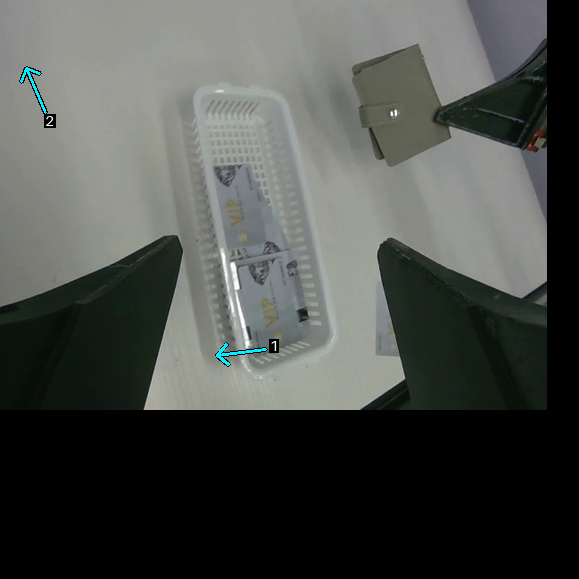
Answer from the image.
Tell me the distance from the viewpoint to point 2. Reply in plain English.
Point 2 sits about 29.6 centimeters away.
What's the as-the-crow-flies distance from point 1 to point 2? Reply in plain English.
The distance is about 30.3 centimeters.
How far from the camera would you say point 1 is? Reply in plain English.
Close to 31.9 centimeters.
